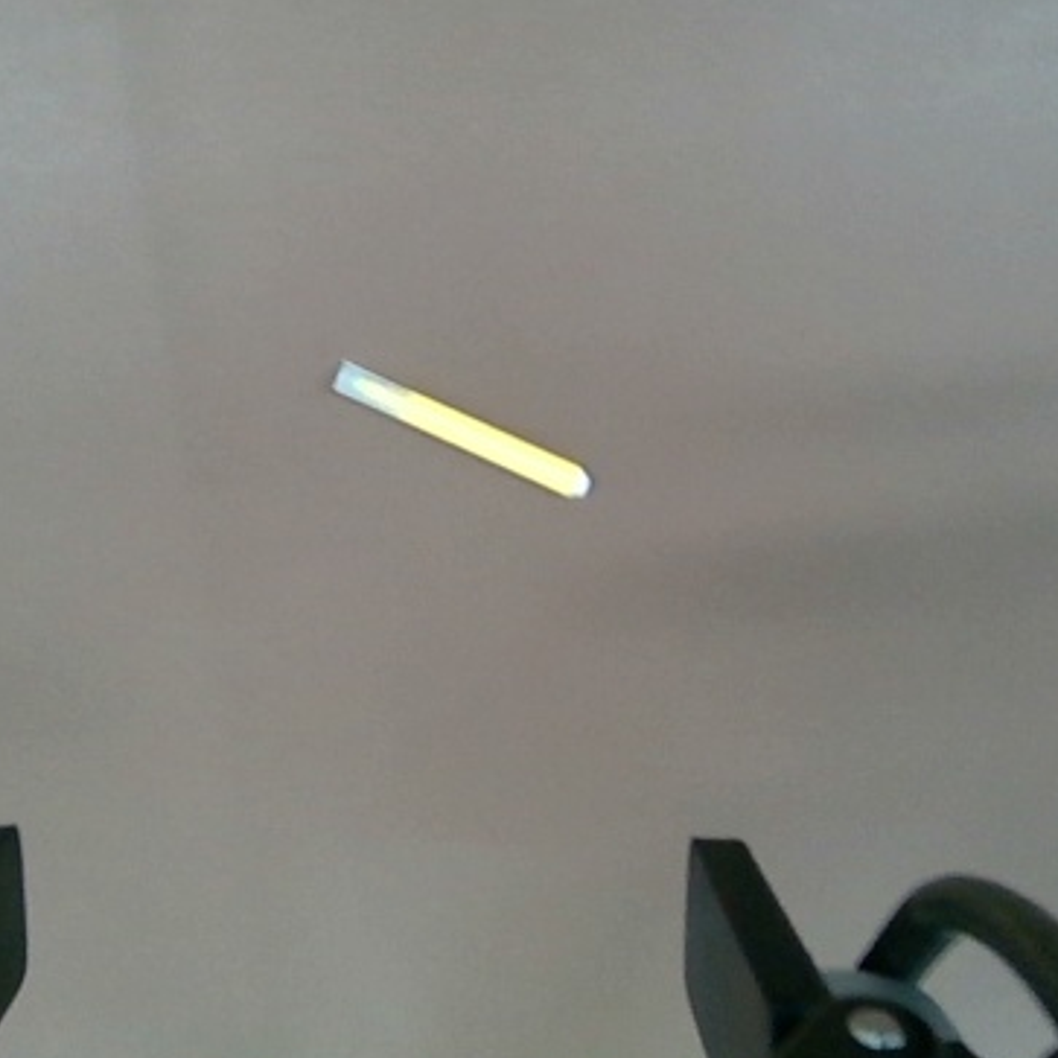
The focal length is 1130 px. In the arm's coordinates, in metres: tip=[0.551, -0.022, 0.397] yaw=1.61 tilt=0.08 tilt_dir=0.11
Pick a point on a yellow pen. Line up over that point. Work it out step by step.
Yellow pen: pixel (461, 432)
Spot straight below the gripper: (403, 415)
Error right in the picture ≈ 0.029 m
Error up in the picture ≈ -0.009 m
Picture right, in the arm's axes = (cos(yaw), sin(yaw)) = (cos(1.61), sin(1.61)) = (-0.039, 0.999)
Picture up, in the arm's axes = (-sin(yaw), cos(yaw)) = (-0.999, -0.039)
Move = error right × picture right + error up × picture up = 0.029 × (-0.039, 0.999) + (-0.009) × (-0.999, -0.039) = (0.008, 0.029) m
Target = tip + move = (0.551, -0.022) + (0.008, 0.029) = (0.559, 0.007) m
Distance to move = √(0.008² + 0.029²) = 0.030 m
Lined up before the move (within 0.02 m)? 0.030 ≥ 0.02, so no
